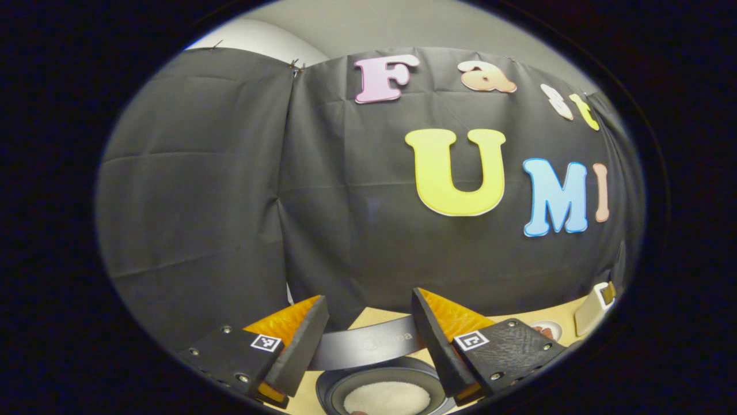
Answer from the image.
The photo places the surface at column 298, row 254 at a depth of 70.2 centimetres.
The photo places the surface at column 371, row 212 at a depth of 66.3 centimetres.
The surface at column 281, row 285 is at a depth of 63.7 centimetres.
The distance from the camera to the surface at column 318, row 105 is 71.0 centimetres.
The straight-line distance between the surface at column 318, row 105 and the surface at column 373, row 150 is 40.3 centimetres.
